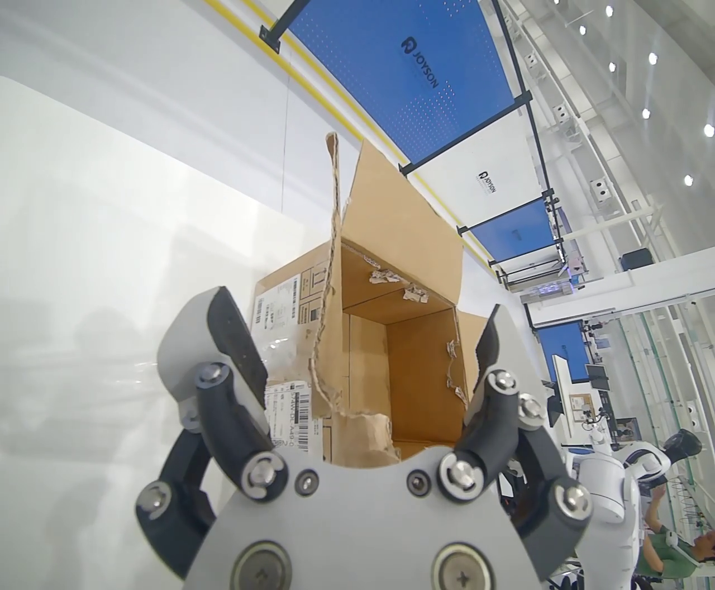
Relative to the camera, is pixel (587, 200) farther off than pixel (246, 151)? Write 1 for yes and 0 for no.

1

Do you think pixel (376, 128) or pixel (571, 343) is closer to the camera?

Of pixel (376, 128) and pixel (571, 343), the shallower in depth is pixel (376, 128).

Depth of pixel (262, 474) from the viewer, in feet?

Judging by eye, pixel (262, 474) is 0.2 feet from the camera.

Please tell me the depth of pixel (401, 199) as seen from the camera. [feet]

The scene depth at pixel (401, 199) is 1.1 feet.

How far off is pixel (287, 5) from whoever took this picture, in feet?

Seen from the camera, pixel (287, 5) lies at a depth of 4.6 feet.

